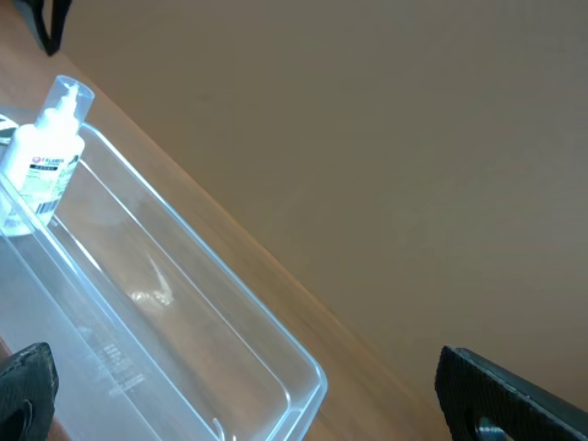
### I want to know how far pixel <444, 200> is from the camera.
56.5 centimeters

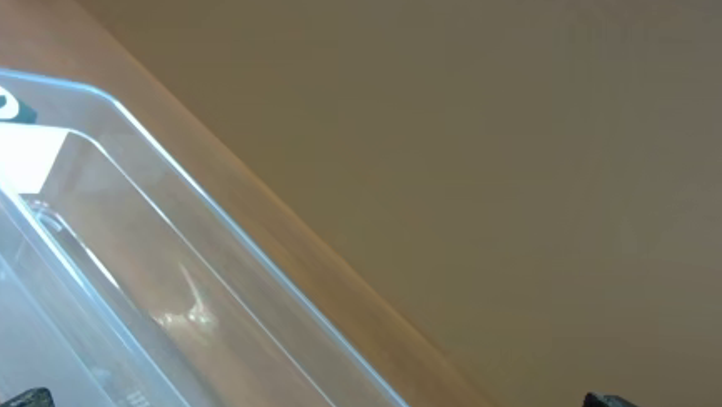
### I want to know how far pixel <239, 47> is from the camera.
69.5 centimeters

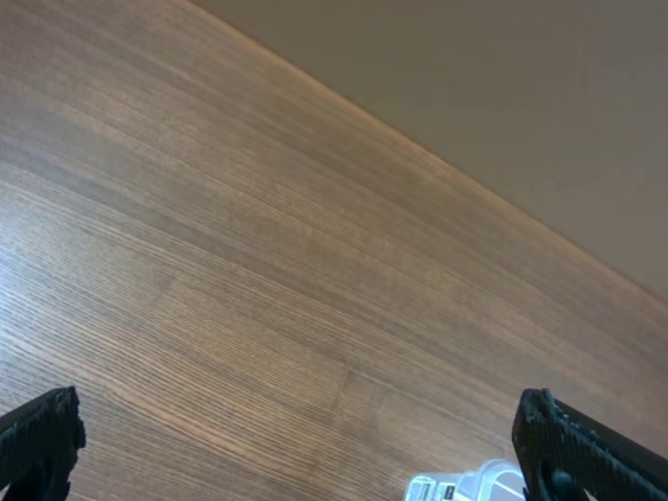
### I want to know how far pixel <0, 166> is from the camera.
32.4 centimeters

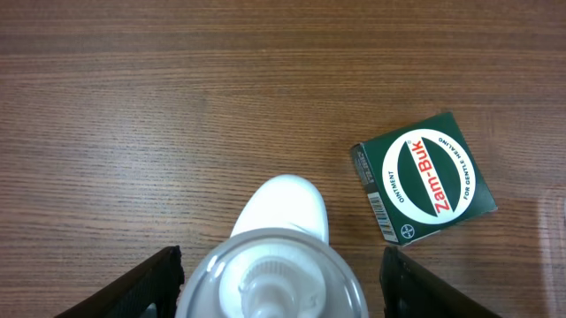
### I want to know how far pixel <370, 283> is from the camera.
17.8 centimeters

